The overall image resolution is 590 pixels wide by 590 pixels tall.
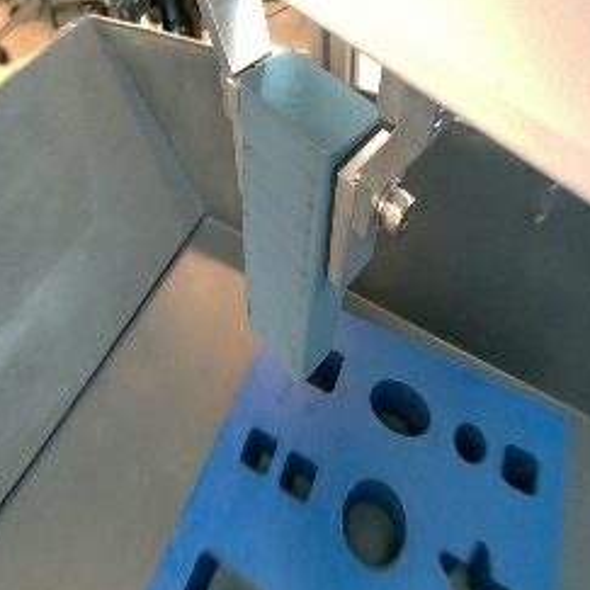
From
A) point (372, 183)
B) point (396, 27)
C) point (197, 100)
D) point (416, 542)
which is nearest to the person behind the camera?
point (396, 27)

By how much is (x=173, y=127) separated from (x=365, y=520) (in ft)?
1.191

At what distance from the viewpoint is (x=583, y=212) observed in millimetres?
264

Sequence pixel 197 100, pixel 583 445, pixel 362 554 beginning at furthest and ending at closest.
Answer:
1. pixel 197 100
2. pixel 583 445
3. pixel 362 554

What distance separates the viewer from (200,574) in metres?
0.263

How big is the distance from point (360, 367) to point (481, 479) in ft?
0.332

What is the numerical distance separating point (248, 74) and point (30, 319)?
33.6 cm

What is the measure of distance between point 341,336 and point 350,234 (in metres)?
0.205

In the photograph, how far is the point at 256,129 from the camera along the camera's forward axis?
0.121 m

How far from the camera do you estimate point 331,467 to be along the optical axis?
27.3 centimetres

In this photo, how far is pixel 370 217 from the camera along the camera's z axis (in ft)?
0.356

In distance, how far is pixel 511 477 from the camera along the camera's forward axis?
288mm

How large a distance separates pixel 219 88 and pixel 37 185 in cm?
19.4

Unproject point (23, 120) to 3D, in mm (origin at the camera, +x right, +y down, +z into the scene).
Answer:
(-268, -129, 361)

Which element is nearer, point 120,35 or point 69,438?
point 69,438

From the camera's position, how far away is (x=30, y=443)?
34.0cm

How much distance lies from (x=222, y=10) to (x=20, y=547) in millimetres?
363

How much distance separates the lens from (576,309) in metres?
0.294

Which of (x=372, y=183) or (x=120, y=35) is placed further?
(x=120, y=35)

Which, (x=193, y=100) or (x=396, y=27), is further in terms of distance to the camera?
(x=193, y=100)

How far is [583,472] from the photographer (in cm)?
30.6

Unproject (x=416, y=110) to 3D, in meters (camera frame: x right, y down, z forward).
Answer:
(0.030, -0.034, 0.092)

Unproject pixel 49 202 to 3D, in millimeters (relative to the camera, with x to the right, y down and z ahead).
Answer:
(-245, -69, 368)
